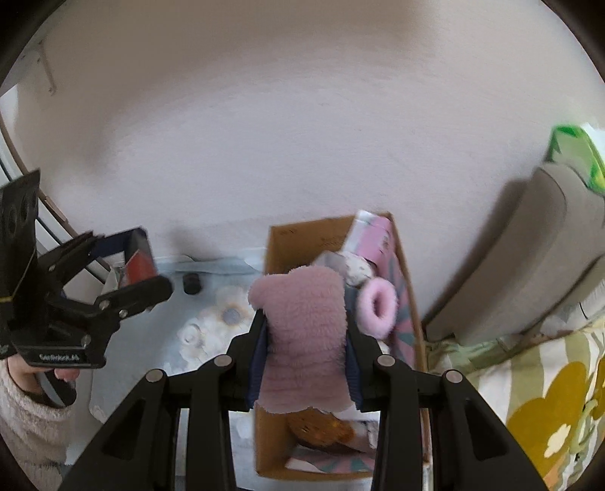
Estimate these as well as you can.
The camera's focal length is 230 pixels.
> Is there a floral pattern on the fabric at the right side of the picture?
Yes, the fabric on the right has a large yellow flower on it.
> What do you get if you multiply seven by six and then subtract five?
Thirty-seven
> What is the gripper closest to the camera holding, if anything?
It is holding a fluffy pink bundle of fabric between its jaws.
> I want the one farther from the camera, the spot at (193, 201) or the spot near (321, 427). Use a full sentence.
Of the spot at (193, 201) and the spot near (321, 427), the more distant from the viewpoint is the spot at (193, 201).
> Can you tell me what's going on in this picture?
A black gripper holds a fluffy pink item over an open cardboard box of assorted things, while a hand at the left holds another black gripper and patterned fabric lies on the right.
